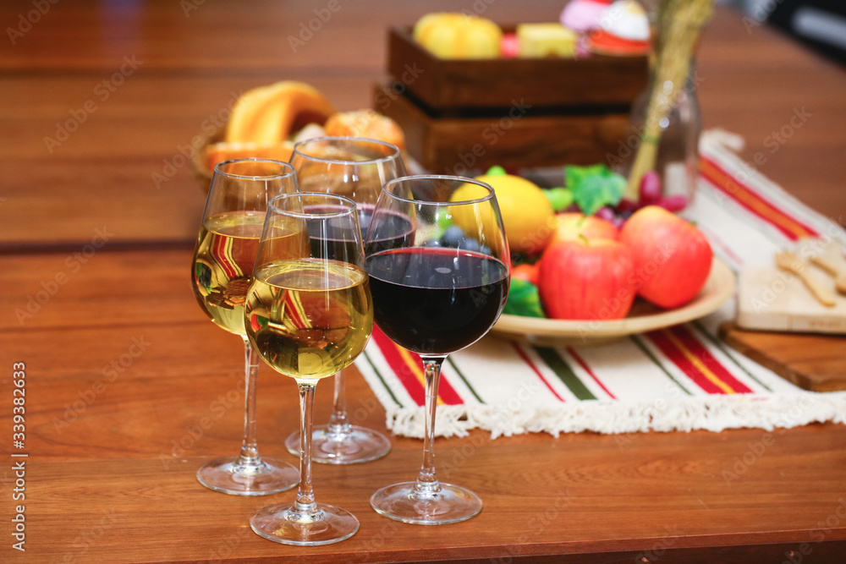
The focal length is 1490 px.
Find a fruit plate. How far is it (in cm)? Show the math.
Position in the image: (621, 326)
Edge pixels: (492, 331), (733, 292)
Span in pixels = sqrt((733 - 492)**2 + (331 - 292)**2) = 244 px
Real span ~ 18.4 cm
Distance from the camera = focal length * real span / span in pixels = 1490 * 18.4 / 244 = 112.4 cm
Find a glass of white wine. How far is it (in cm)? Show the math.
Position in the image: (308, 332)
Edge pixels: (303, 543), (313, 193)
Span in pixels = sqrt((313 - 303)**2 + (543 - 193)**2) = 350 px
Real span ~ 20.7 cm
Distance from the camera = focal length * real span / span in pixels = 1490 * 20.7 / 350 = 88.1 cm
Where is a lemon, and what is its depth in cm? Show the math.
Position in the image: (513, 210)
Edge pixels: (457, 189), (554, 229)
Span in pixels = sqrt((554 - 457)**2 + (229 - 189)**2) = 105 px
Real span ~ 8.3 cm
Distance from the camera = focal length * real span / span in pixels = 1490 * 8.3 / 105 = 117.8 cm
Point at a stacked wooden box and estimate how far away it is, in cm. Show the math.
Position in the image: (508, 107)
Edge pixels: (373, 102), (629, 110)
Span in pixels = sqrt((629 - 373)**2 + (110 - 102)**2) = 256 px
Real span ~ 25.9 cm
Distance from the camera = focal length * real span / span in pixels = 1490 * 25.9 / 256 = 150.7 cm
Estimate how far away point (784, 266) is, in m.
1.25
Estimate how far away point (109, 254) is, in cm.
126.7
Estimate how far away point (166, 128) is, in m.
1.60
